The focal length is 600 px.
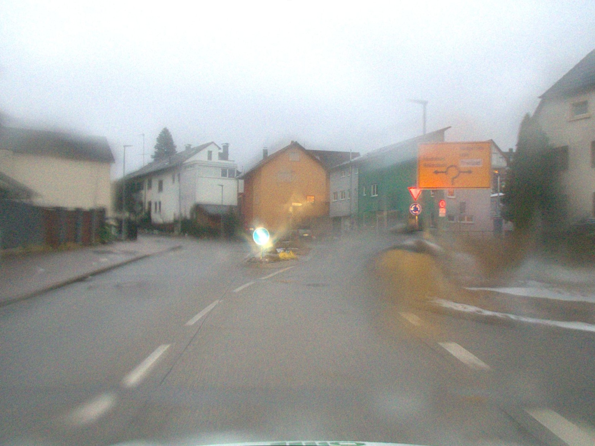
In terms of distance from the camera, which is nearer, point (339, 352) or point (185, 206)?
point (339, 352)

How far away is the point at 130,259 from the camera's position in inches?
930

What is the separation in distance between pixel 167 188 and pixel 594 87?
46.2 metres

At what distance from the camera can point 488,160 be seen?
1575cm

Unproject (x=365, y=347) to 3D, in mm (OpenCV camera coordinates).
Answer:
(861, 1508, 7635)

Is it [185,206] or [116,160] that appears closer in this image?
[116,160]

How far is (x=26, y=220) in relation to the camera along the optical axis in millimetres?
22789

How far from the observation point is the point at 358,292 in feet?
45.8

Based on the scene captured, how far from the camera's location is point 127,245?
4009 cm

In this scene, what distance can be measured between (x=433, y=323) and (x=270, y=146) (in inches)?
515

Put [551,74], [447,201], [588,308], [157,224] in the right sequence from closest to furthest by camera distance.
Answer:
1. [588,308]
2. [551,74]
3. [447,201]
4. [157,224]

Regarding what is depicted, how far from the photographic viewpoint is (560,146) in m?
34.3

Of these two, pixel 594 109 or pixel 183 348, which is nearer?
pixel 183 348

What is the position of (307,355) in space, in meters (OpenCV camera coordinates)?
(0.12, 1.54, 7.31)

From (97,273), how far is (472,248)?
10631mm

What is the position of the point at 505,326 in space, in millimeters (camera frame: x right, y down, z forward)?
(3226, 1524, 9389)

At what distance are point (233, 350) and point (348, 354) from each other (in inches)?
57.2

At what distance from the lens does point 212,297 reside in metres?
12.6

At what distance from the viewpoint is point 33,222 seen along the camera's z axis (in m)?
23.6

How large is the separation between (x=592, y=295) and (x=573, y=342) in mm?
3463

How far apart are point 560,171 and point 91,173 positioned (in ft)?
93.9

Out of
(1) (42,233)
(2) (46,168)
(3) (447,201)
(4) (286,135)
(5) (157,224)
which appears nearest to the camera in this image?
(4) (286,135)

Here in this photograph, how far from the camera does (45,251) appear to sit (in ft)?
81.9
